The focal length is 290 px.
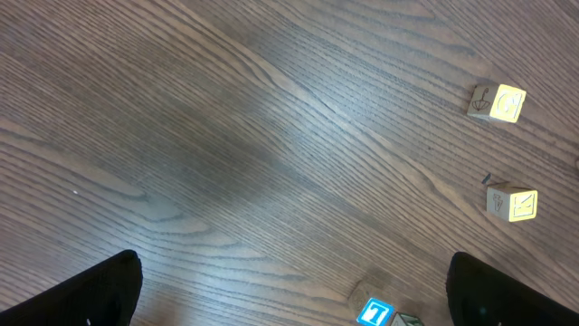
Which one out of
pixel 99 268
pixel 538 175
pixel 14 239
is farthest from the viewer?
pixel 538 175

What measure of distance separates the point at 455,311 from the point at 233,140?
0.224 m

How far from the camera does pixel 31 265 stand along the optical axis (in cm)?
27.4

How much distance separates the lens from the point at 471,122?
0.989ft

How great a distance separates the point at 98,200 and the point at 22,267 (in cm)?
9.7

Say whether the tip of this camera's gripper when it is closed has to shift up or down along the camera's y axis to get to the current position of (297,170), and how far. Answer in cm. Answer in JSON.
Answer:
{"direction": "up", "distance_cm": 2.7}

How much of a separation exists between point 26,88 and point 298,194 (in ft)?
0.831

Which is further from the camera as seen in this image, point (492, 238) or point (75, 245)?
point (492, 238)

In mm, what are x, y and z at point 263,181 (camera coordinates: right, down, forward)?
(-27, 17, 285)

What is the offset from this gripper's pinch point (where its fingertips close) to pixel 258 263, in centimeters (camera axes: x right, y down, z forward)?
(-3.3, 6.9, 20.7)

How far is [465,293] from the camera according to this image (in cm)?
8.0

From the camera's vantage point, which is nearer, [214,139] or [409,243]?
[214,139]

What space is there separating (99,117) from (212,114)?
0.098 metres

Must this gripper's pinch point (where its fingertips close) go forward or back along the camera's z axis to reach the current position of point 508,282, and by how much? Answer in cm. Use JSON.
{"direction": "back", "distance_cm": 2.5}

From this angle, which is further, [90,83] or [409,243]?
[409,243]

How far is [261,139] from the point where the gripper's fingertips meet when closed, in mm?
192

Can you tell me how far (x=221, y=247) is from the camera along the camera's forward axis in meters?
0.293

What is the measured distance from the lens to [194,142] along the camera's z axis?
0.885 ft

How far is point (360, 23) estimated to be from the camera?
0.879 feet

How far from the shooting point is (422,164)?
0.995ft

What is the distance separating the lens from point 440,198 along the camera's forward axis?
31.4 centimetres

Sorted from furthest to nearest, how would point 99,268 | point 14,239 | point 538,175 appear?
1. point 538,175
2. point 14,239
3. point 99,268

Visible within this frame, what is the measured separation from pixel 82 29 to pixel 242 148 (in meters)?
0.164

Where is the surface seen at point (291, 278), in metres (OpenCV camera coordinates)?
(0.000, 0.121, 0.310)

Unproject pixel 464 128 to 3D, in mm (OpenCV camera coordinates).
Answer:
(179, -37, 301)

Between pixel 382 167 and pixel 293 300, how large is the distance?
0.556 ft

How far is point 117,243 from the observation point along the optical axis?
279 mm
